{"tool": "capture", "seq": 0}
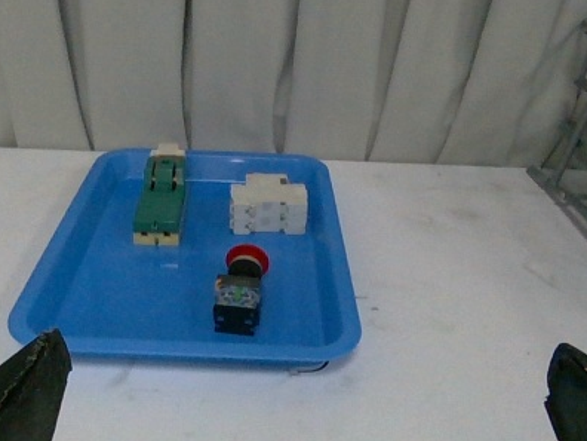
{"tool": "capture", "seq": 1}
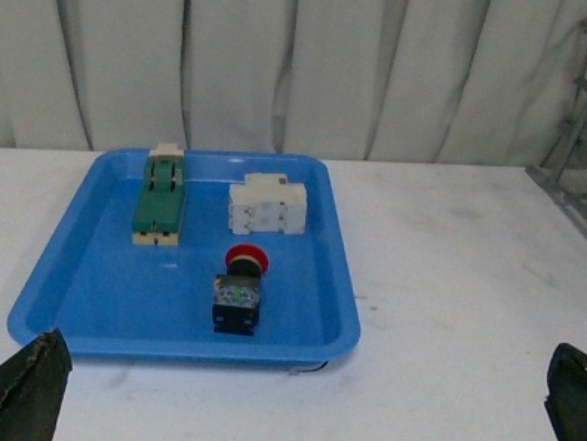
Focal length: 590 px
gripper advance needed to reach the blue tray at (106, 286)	34 cm
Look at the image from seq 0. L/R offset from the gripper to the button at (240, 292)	1 cm to the left
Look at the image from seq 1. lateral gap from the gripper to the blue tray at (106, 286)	13 cm to the left
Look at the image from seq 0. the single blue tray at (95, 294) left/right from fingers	14 cm to the left
